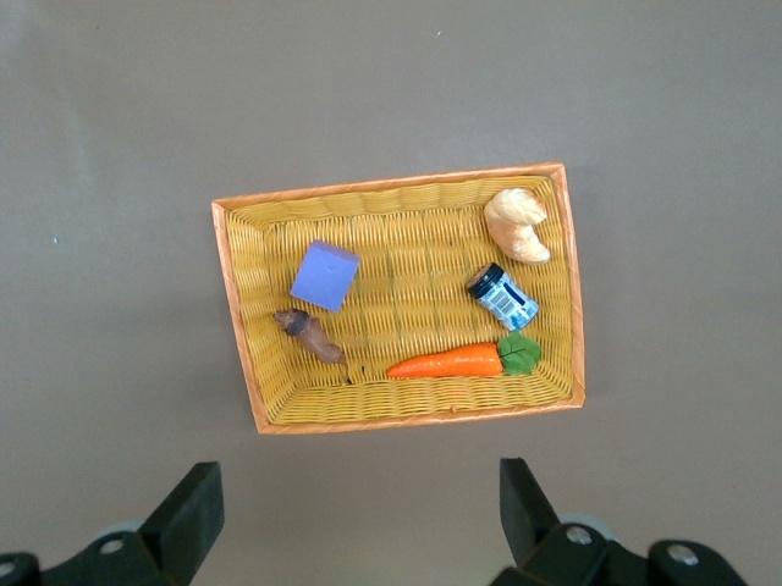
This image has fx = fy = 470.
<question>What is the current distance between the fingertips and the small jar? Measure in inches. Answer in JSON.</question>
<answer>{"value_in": 16.2}</answer>
